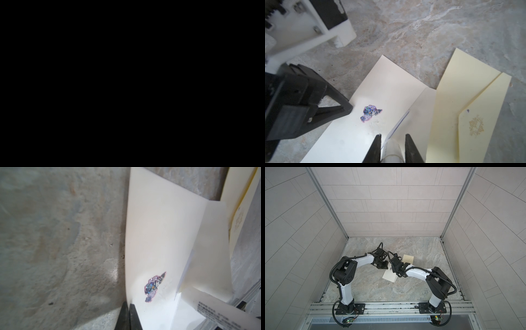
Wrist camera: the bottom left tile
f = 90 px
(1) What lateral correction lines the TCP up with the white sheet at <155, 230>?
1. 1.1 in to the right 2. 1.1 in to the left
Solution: 1.
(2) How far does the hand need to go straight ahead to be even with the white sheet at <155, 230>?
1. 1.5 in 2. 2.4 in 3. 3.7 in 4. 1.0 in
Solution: 4.
